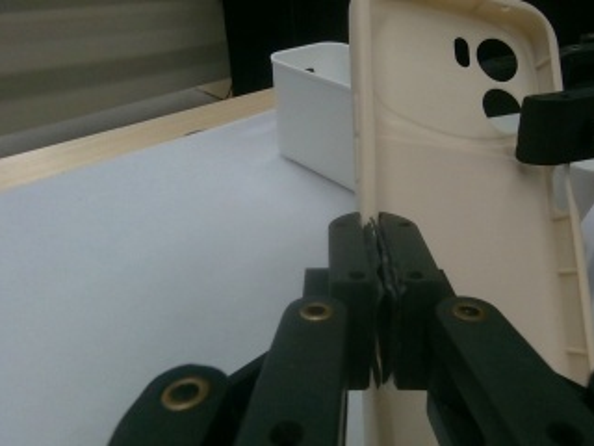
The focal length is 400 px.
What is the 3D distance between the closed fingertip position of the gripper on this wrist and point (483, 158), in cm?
5.7

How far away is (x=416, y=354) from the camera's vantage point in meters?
0.07

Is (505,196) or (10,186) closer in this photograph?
(505,196)

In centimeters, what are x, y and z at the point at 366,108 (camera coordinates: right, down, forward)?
(1.8, -3.0, 10.5)

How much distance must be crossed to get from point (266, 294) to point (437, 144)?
16.3cm

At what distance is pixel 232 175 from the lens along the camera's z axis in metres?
0.37

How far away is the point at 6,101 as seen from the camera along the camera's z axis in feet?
4.16

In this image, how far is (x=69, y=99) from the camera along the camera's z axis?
1384 mm

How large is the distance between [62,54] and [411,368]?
5.056 ft

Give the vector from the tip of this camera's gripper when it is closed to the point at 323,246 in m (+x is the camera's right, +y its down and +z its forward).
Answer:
(0.001, 0.010, 0.187)

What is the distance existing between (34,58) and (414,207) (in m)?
1.49

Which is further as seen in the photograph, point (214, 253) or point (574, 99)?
point (214, 253)

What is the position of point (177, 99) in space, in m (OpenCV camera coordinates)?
(-0.474, -0.495, 1.656)

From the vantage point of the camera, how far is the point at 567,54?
0.531 ft

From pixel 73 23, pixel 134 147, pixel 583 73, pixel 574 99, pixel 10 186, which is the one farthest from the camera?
pixel 73 23

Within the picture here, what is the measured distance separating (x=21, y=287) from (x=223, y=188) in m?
0.16

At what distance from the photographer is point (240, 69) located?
1.38 m

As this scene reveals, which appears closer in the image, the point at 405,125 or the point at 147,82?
the point at 405,125

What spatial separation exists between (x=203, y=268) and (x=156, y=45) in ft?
4.77

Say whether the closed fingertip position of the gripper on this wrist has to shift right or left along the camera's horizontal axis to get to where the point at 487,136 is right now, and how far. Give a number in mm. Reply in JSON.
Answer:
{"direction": "right", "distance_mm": 48}

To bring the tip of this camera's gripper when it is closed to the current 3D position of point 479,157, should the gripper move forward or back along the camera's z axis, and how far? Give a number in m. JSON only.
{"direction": "forward", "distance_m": 0.020}

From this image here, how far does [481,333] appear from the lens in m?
0.06

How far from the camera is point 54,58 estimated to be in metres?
1.30

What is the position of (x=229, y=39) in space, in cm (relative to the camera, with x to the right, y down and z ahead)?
(-21.5, -58.9, 131.6)

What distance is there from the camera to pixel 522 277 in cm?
12.8

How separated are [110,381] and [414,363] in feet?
0.62

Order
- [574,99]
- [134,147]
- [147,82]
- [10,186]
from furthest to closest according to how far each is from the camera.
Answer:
[147,82], [134,147], [10,186], [574,99]
